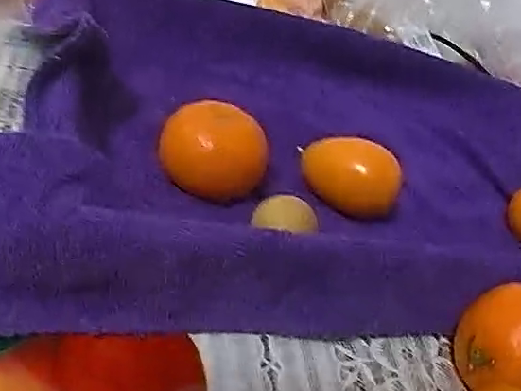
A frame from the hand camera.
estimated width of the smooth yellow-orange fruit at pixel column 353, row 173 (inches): 1.7
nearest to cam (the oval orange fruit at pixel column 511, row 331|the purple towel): purple towel
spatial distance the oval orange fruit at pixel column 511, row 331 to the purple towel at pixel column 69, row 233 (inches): 5.5
